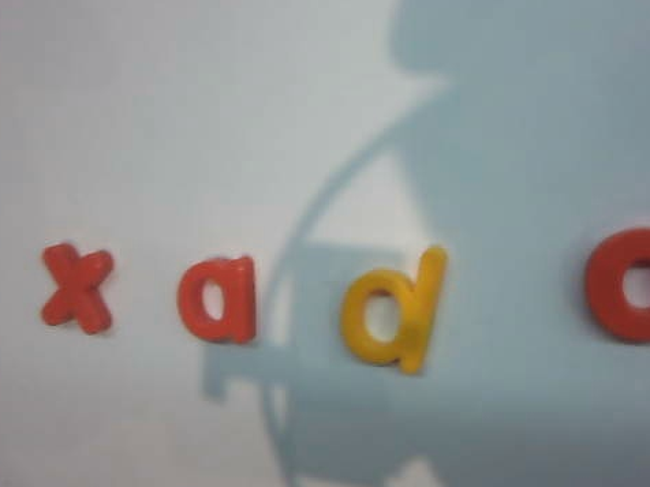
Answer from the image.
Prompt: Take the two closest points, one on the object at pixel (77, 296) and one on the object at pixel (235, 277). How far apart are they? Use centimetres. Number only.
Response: 2.3

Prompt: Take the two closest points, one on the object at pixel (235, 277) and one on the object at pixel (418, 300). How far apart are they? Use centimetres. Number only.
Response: 2.5

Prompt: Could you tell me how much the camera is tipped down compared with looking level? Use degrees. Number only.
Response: 67

